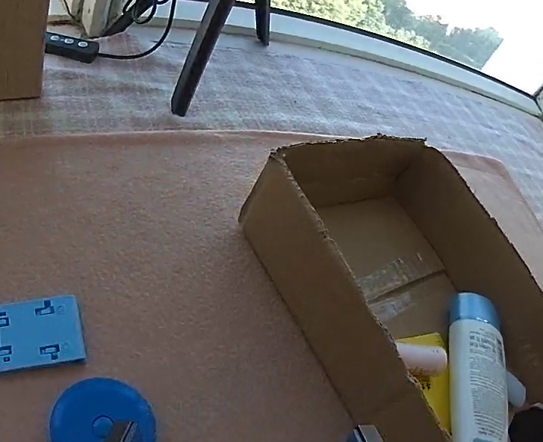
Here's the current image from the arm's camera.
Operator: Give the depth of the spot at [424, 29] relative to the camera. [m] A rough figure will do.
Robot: roughly 0.64 m
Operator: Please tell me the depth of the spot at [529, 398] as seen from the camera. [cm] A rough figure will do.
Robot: roughly 30 cm
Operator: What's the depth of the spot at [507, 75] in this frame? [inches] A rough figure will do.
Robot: roughly 31 in
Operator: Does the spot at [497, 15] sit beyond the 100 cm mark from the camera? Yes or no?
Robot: no
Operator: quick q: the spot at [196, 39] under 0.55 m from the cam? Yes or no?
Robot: yes
